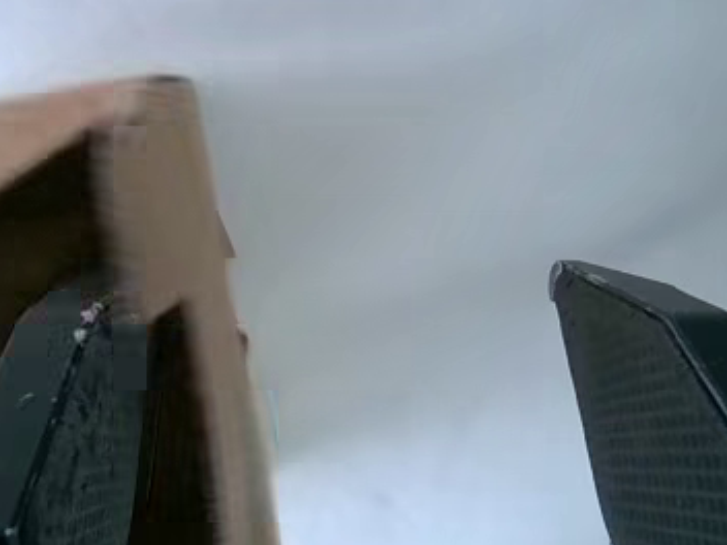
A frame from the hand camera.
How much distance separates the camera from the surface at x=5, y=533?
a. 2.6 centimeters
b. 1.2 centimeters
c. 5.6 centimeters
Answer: c
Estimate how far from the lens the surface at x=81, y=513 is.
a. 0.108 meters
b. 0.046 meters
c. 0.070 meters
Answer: c
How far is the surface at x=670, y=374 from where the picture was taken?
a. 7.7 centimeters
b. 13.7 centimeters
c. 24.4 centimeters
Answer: a
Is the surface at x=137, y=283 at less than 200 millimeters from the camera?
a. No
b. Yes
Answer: b
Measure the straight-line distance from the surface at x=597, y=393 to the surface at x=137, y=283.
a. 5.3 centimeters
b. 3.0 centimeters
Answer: a
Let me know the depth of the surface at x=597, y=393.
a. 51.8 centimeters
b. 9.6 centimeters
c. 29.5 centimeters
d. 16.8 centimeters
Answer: b
